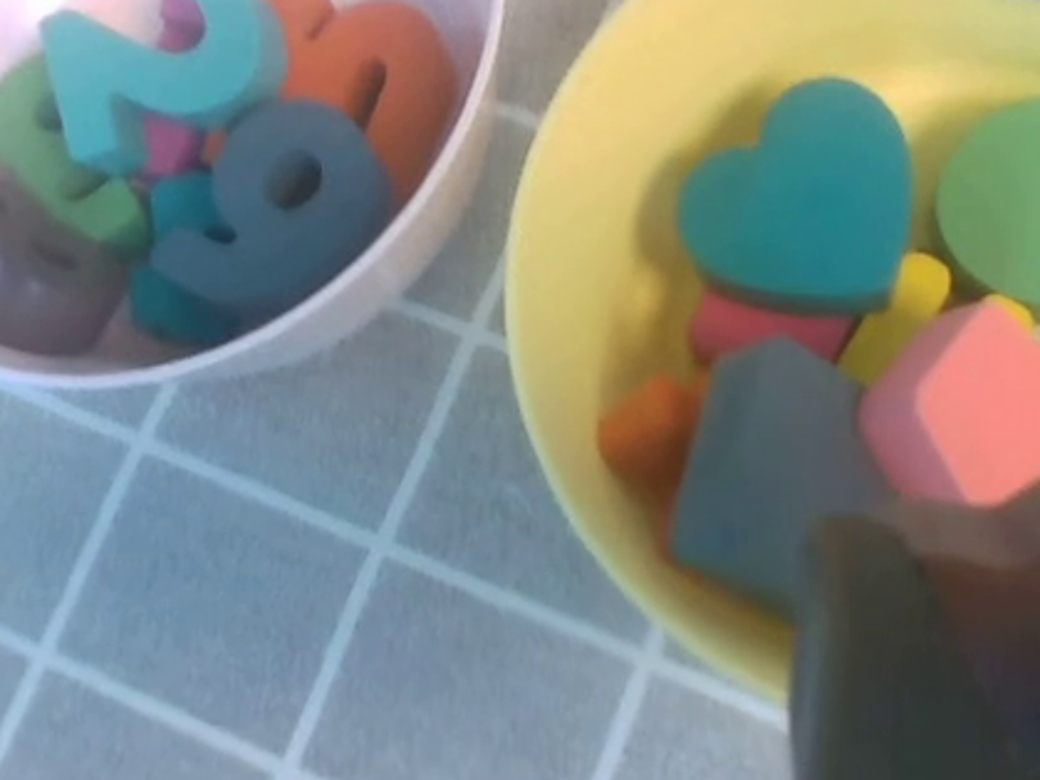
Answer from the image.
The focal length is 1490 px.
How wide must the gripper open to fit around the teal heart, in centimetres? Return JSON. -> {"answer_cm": 3.3}
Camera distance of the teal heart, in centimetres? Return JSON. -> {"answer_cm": 22.3}
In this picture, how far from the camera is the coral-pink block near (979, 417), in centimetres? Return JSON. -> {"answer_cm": 20.1}
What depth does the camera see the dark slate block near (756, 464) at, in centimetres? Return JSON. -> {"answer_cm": 20.2}
